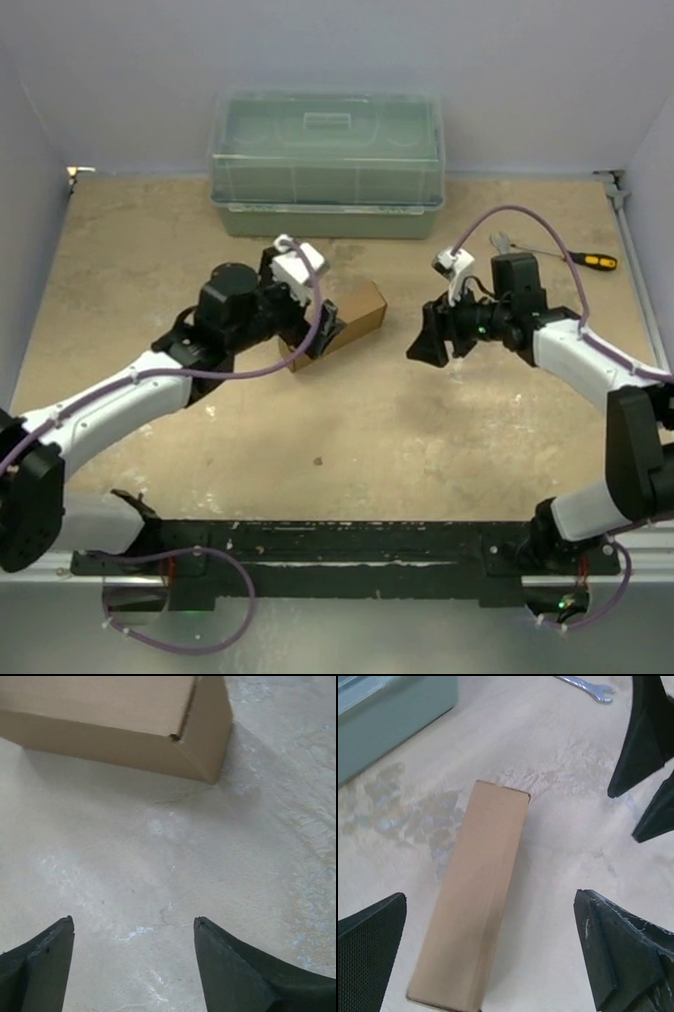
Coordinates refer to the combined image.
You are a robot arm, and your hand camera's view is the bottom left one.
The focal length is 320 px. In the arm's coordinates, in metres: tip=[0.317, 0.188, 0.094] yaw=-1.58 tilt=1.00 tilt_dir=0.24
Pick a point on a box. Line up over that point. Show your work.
Box: at (78, 705)
Where the gripper would land: (176, 910)
Offset right in the image ≈ -0.027 m
Offset up in the image ≈ 0.104 m
Image right, in the arm's axes = (cos(yaw), sin(yaw)) = (cos(-1.58), sin(-1.58)) = (-0.009, -1.000)
Image up, in the arm's axes = (-sin(yaw), cos(yaw)) = (1.000, -0.009)
Move = offset right * image right + offset up * image up = -0.027 * (-0.009, -1.000) + 0.104 * (1.000, -0.009) = (0.104, 0.026) m
New position = tip + move = (0.317, 0.188) + (0.104, 0.026) = (0.421, 0.214) m
Distance to move = sqrt(0.104^2 + 0.026^2) = 0.107 m
Lined up before moving (within 0.02 m)? 0.107 >= 0.02, so no
